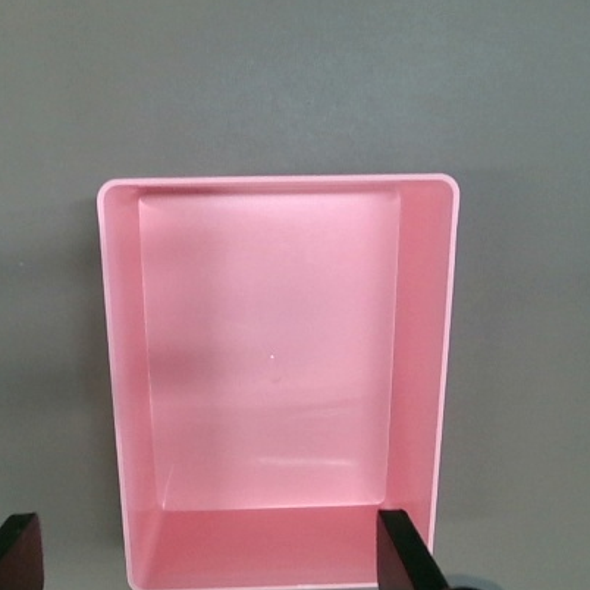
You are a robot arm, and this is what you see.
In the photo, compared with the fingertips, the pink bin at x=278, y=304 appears higher.
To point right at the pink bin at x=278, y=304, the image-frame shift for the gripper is up.
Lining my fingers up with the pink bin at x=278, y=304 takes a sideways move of 4cm to the right.
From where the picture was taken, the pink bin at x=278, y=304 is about 49cm away.
